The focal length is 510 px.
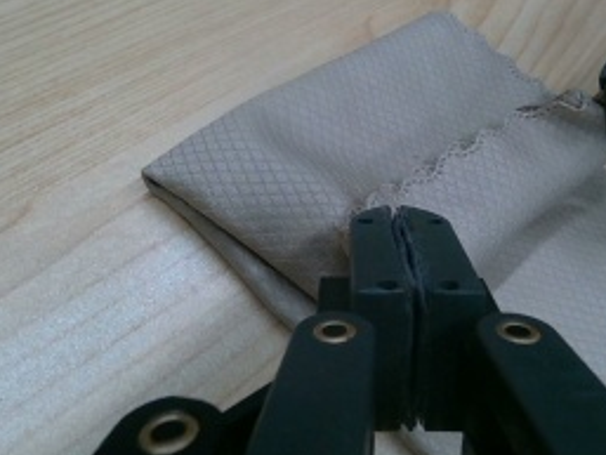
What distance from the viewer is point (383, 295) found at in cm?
7.8

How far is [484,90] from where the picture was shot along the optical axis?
178 mm

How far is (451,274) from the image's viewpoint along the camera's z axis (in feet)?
0.264

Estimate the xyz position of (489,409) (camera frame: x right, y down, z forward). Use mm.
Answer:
(25, 24, 66)

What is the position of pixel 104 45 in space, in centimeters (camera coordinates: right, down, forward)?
(-6.2, -5.8, 16.6)

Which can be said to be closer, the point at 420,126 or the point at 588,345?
the point at 588,345

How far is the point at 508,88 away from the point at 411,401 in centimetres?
14.1

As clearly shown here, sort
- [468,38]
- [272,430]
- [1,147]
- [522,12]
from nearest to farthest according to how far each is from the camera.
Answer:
[272,430] → [1,147] → [468,38] → [522,12]

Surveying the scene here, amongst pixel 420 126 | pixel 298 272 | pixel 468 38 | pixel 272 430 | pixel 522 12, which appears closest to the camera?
pixel 272 430

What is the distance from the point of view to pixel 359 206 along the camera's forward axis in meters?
0.122

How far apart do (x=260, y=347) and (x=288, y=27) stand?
118 millimetres

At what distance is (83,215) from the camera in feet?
0.447

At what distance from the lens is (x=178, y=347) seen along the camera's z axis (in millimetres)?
123

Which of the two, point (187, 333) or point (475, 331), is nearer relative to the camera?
point (475, 331)

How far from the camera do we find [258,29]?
182mm

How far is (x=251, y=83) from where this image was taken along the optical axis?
168 millimetres

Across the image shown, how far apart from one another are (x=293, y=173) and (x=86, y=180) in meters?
0.058

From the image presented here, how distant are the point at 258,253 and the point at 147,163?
49mm

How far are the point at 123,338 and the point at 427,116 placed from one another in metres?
0.113

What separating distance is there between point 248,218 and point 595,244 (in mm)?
111

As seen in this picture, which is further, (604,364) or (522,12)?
(522,12)

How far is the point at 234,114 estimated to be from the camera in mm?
144

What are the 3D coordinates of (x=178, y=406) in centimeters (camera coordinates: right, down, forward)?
(-1.5, 2.2, 6.3)
